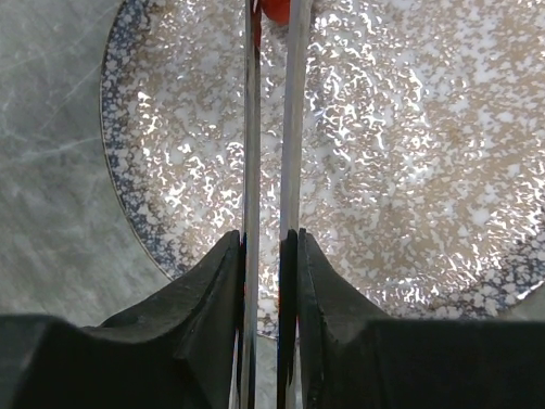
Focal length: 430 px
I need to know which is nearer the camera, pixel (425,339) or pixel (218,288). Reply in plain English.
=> pixel (425,339)
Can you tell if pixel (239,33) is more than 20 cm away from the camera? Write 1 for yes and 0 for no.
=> 1
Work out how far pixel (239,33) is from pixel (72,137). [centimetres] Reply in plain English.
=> It comes to 12.9 cm.
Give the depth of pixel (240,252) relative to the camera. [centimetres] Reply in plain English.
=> Pixel (240,252) sits about 12.3 cm away.
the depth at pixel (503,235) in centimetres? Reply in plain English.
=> I'd estimate 21.2 cm.
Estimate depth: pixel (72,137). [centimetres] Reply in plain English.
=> I'd say 27.8 cm.
